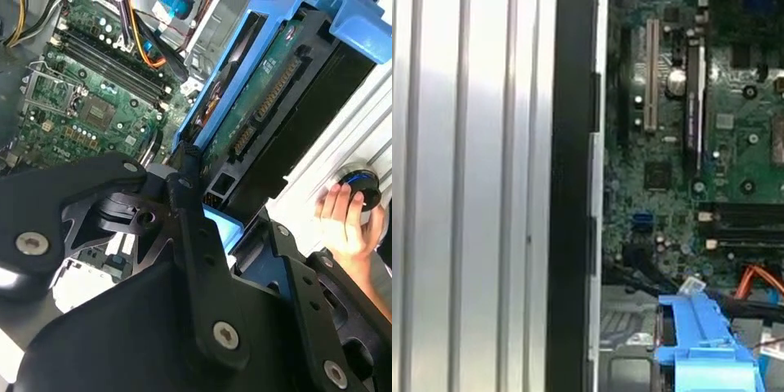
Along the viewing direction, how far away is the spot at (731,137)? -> 45.2 centimetres from the camera.
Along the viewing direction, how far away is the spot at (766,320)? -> 39.6 centimetres from the camera.
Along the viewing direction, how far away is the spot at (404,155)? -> 50.7 centimetres from the camera.
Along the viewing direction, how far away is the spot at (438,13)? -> 50.9 centimetres from the camera.
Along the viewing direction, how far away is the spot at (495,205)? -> 49.4 centimetres from the camera.
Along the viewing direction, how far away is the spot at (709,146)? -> 45.4 centimetres from the camera.
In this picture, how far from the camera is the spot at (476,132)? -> 49.9 centimetres.
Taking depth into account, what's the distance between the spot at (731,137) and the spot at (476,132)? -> About 20.8 centimetres apart.
